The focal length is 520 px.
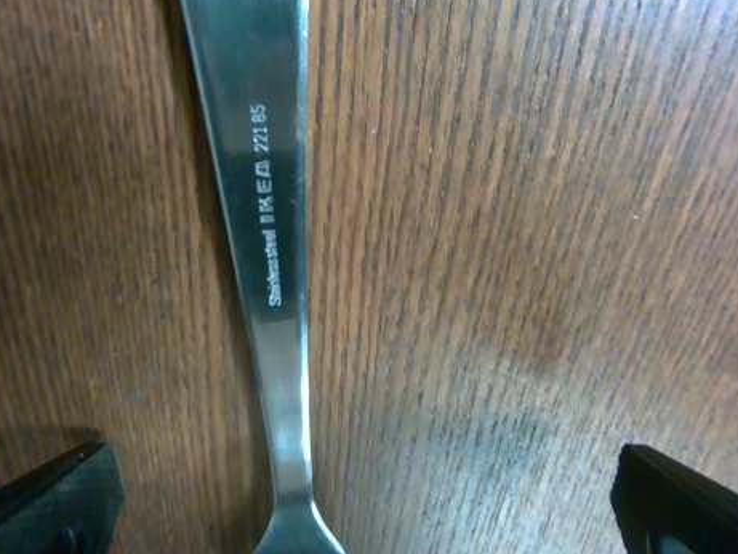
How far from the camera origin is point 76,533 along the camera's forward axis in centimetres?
8.1

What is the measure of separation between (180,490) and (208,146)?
0.074 meters

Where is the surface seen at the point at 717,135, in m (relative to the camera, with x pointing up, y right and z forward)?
(0.024, 0.058, 0.086)

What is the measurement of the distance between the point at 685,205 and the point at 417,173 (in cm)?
4.9

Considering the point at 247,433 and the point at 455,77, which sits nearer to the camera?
the point at 455,77

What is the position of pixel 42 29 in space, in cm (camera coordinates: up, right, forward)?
(3.4, -4.4, 6.9)

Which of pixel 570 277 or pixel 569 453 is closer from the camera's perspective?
pixel 570 277

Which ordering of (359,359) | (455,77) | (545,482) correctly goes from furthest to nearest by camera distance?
1. (545,482)
2. (359,359)
3. (455,77)

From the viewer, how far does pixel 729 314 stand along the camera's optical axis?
103 mm

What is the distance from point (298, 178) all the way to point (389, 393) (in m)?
0.048

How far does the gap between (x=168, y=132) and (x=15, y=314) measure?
43 millimetres

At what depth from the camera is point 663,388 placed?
4.34 inches

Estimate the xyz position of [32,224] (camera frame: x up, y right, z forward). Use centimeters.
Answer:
(0.8, -5.3, 8.1)

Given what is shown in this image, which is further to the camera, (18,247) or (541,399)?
(541,399)

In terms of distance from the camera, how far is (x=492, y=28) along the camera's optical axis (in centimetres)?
7.5

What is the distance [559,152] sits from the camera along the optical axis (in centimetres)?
8.5

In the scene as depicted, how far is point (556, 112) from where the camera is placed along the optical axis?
8.2 centimetres

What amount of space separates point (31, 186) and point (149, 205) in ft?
0.058

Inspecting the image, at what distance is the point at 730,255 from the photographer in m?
0.097

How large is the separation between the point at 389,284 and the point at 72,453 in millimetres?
60

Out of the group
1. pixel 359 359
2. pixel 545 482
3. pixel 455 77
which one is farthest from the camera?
pixel 545 482

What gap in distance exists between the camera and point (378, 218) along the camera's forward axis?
0.284 ft

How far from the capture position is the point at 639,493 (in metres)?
0.087
